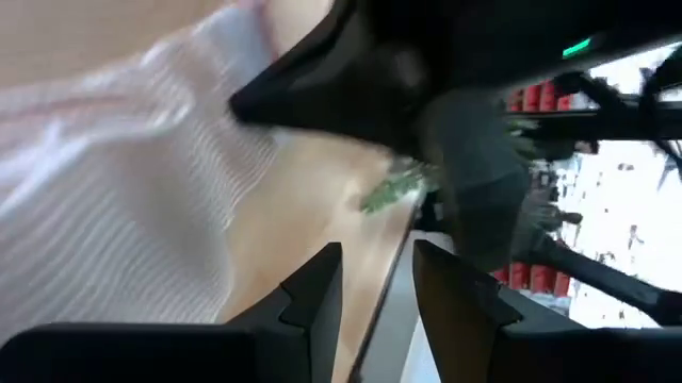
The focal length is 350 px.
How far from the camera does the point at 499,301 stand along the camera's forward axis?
66 millimetres

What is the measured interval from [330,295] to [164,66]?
10.9 cm

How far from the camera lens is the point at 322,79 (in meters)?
0.132

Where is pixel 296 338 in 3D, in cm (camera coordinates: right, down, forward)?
(-0.7, 2.0, 4.8)

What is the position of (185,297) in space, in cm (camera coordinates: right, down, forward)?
(-6.6, 4.3, 14.4)

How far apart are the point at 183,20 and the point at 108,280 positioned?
100 millimetres

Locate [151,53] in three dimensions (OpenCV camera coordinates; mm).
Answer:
(-69, -51, 123)

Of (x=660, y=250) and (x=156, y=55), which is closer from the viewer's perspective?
(x=156, y=55)

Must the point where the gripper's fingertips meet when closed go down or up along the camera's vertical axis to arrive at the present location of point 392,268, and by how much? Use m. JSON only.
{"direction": "down", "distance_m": 0.061}

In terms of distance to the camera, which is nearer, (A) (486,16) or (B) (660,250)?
(A) (486,16)

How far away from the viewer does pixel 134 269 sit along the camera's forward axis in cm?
12.4

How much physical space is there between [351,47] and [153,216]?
0.096 meters

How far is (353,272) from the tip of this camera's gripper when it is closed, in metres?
0.183

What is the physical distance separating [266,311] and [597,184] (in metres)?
3.851

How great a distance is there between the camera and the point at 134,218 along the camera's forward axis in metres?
0.122

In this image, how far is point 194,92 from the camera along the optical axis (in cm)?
13.9

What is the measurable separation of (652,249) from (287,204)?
3763 mm

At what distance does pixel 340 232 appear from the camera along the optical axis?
0.263 metres

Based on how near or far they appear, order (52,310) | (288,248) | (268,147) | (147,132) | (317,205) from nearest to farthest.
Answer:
(52,310) < (147,132) < (268,147) < (288,248) < (317,205)

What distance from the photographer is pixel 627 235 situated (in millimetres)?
2954

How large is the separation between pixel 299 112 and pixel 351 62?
0.035 meters

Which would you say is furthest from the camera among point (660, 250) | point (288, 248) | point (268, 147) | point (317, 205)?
point (660, 250)

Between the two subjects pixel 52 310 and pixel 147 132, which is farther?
pixel 147 132

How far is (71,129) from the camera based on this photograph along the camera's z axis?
4.05 inches

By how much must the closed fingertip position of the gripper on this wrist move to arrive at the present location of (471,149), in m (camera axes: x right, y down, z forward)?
(0.018, -0.029, -0.033)

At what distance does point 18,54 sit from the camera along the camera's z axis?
3.61 inches

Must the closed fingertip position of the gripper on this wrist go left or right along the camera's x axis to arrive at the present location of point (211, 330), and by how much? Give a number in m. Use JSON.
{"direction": "left", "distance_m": 0.023}
